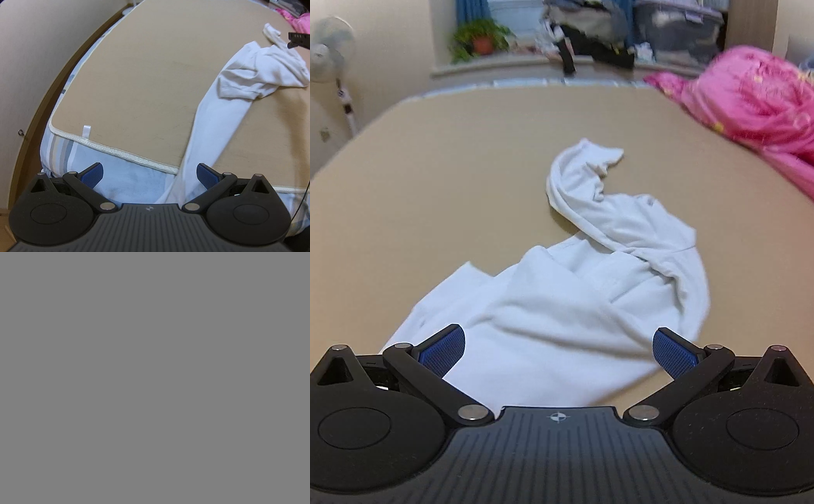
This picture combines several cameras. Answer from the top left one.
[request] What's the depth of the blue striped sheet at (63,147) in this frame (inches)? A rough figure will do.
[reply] 12 inches
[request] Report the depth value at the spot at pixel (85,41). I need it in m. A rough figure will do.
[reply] 1.24 meters
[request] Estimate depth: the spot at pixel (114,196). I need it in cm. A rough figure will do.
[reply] 24 centimeters
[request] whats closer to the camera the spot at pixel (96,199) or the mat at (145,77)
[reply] the spot at pixel (96,199)
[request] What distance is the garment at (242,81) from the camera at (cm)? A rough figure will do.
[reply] 29 centimeters
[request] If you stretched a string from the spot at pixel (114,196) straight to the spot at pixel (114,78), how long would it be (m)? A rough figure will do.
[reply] 0.28 meters
